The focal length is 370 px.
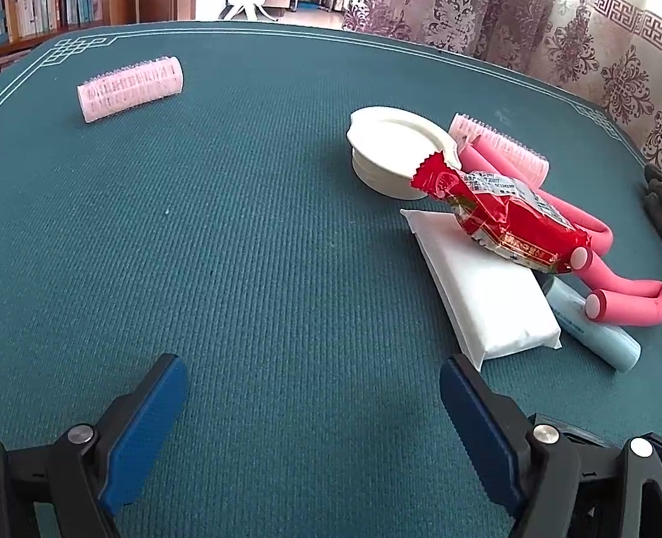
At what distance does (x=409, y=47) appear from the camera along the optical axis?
0.354 meters

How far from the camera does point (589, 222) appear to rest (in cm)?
18.7

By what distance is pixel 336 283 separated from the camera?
0.500 ft

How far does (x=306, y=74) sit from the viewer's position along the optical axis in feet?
0.862

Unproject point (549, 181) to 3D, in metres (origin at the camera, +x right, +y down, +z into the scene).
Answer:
(0.167, -0.065, 0.239)

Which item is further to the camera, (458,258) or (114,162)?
(114,162)

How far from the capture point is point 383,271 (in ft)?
0.527

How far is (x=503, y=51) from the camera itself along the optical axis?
43.4 cm

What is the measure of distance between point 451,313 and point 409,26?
402 mm

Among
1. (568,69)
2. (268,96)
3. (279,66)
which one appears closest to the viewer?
(268,96)

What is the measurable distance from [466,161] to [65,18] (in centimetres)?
135.2

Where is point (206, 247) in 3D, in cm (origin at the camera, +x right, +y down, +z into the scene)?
(-5.3, -0.9, 15.1)

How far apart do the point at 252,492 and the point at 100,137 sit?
20.8 centimetres

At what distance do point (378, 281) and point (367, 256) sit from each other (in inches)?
0.54

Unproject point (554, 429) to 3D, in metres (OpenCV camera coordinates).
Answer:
(0.055, 0.040, 0.072)

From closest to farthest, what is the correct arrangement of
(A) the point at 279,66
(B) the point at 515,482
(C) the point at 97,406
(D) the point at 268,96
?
(B) the point at 515,482 < (C) the point at 97,406 < (D) the point at 268,96 < (A) the point at 279,66

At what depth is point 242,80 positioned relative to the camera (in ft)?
0.793

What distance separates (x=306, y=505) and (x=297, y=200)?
5.27 inches

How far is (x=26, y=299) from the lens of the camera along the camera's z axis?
117 mm

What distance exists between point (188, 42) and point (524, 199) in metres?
0.315

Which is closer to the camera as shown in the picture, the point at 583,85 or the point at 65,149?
the point at 65,149

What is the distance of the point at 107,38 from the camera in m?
0.280

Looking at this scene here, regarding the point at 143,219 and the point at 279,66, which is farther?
the point at 279,66
